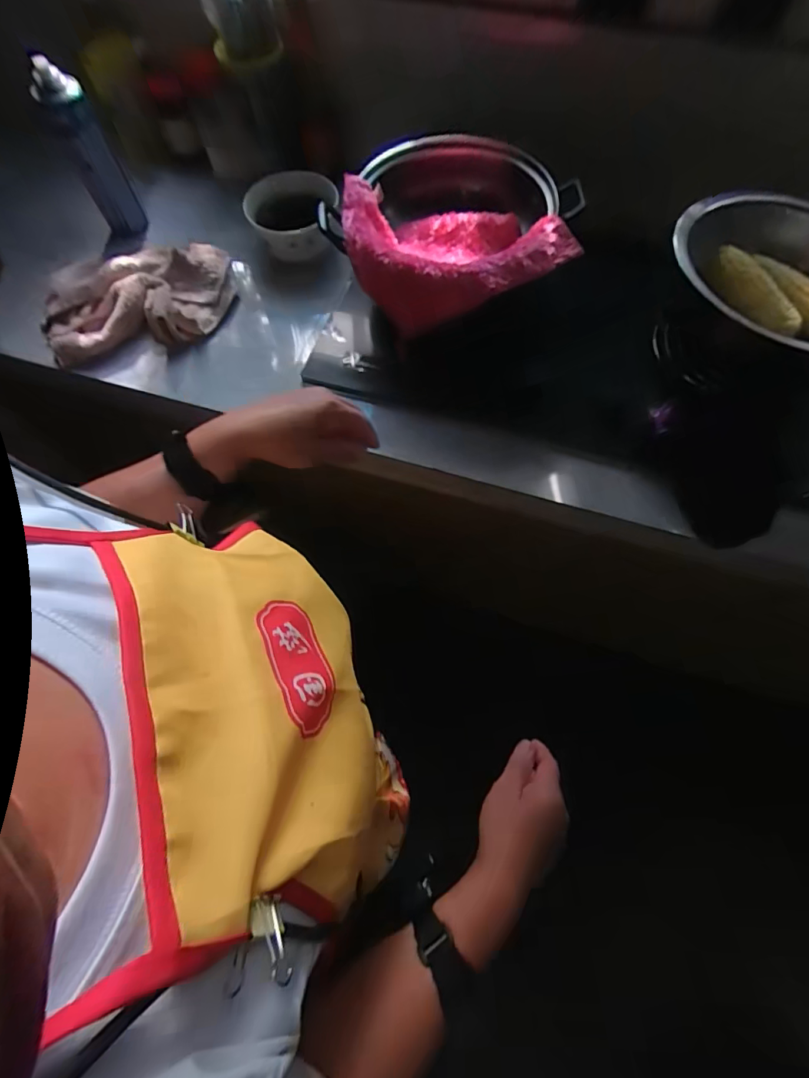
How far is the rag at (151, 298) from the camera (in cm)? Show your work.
Edges: (41, 323), (236, 286)
Real size ~ 31.2 cm
Size in pixels = sqrt((236 - 41)**2 + (323 - 286)**2) = 198 px
Focal length ~ 470 px
Depth = focal length * real size / size in pixels = 470 * 31.2 / 198 = 74.1 cm
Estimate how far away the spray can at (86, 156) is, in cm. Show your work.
Edges: (35, 52), (140, 238)
Real size ~ 34.1 cm
Size in pixels = sqrt((140 - 35)**2 + (238 - 52)**2) = 214 px
Depth = focal length * real size / size in pixels = 470 * 34.1 / 214 = 74.9 cm
